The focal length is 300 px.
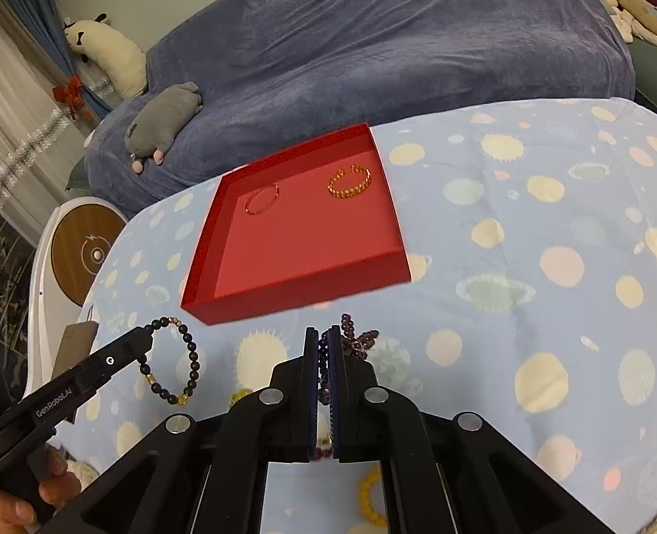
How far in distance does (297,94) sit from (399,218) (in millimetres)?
725

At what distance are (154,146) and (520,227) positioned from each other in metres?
1.237

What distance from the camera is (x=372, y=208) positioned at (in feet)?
1.132

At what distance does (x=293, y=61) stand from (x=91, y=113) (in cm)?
121.1

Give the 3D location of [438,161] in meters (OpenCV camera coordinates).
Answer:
(0.144, -0.137, 0.355)

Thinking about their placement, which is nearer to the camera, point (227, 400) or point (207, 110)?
point (227, 400)

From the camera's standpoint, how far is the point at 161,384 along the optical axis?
0.306 m

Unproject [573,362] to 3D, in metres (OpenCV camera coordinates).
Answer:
(0.191, 0.075, 0.167)

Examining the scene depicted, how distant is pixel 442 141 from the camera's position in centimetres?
37.6

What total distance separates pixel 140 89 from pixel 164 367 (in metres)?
1.744

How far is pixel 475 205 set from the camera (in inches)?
11.50

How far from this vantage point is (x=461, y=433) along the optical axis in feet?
0.203

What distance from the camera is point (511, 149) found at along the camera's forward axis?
12.55 inches

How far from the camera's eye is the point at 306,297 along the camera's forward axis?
0.284m

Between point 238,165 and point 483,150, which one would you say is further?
point 238,165

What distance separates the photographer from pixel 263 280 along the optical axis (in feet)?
1.127

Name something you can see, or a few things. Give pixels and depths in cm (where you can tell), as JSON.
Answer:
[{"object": "planet-print cloth", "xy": [539, 228], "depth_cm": 24.6}, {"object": "small-beaded purple bracelet", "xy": [356, 339]}, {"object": "yellow beaded bracelet", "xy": [370, 494]}]

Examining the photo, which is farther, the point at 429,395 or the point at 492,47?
the point at 492,47
